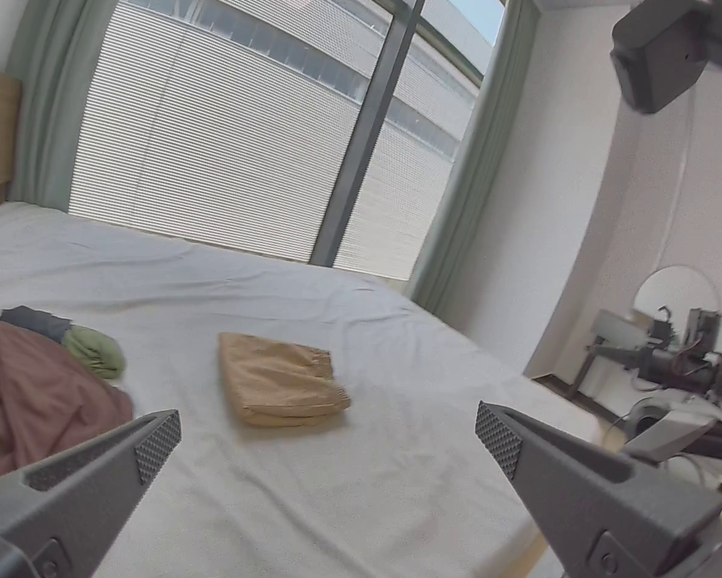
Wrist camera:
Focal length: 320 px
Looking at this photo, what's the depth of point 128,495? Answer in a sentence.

Looking through the camera, point 128,495 is about 0.06 m away.

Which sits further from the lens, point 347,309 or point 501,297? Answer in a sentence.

In this photo, of point 501,297 and point 347,309, the more distant one is point 501,297.

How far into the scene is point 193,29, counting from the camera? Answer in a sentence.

Along the camera's viewing axis, point 193,29 is 1.01 m out.

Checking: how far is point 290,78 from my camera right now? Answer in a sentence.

Point 290,78 has a depth from the camera of 1.37 m.

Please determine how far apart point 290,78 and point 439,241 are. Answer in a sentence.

distance from point 290,78 to point 439,241 is roughly 1.42 m

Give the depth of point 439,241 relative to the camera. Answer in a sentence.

The image puts point 439,241 at a depth of 2.18 m.

